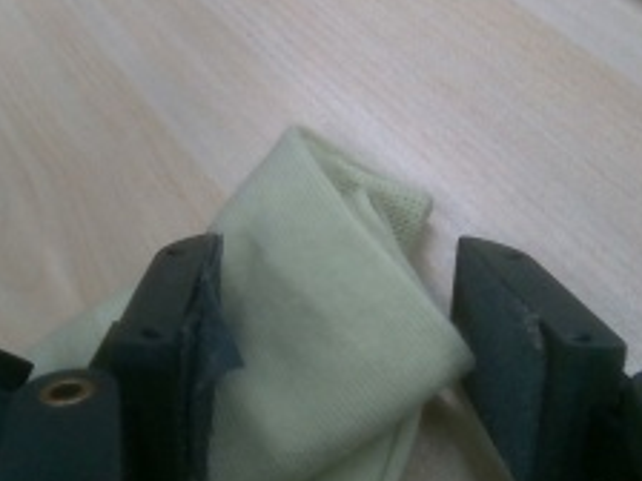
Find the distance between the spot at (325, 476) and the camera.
Roughly 8.5 centimeters.
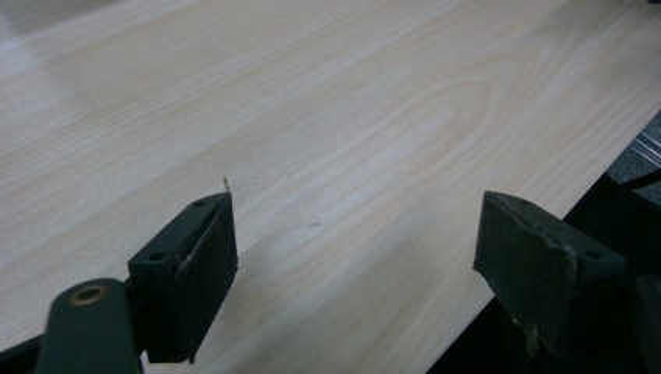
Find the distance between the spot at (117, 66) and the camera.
Roughly 14.4 centimeters.
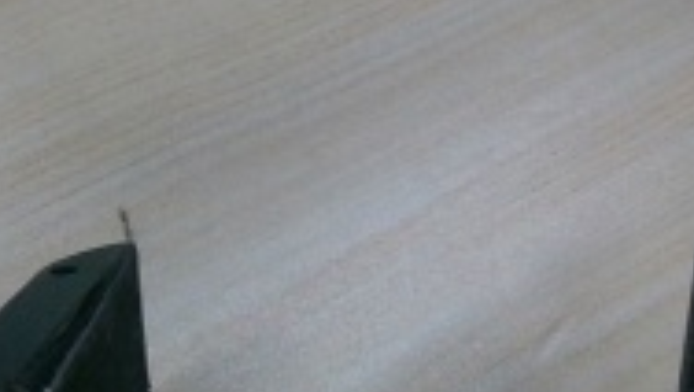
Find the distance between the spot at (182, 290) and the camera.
Roughly 11.8 centimeters.
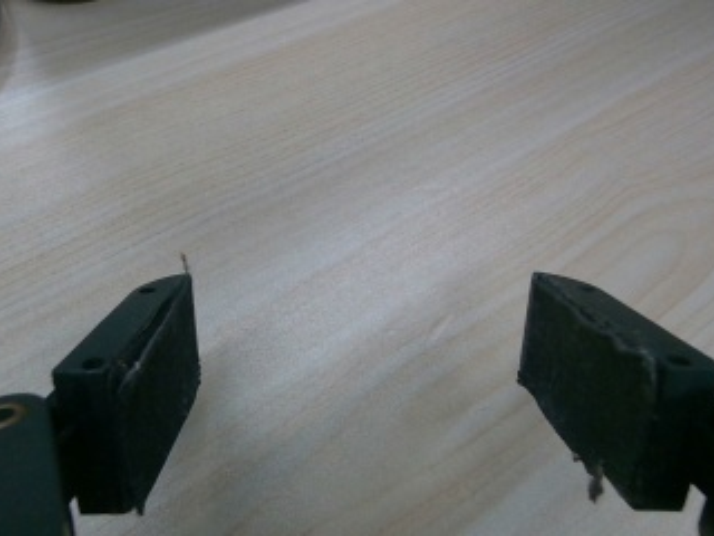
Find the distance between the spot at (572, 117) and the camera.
Roughly 17.0 centimeters.
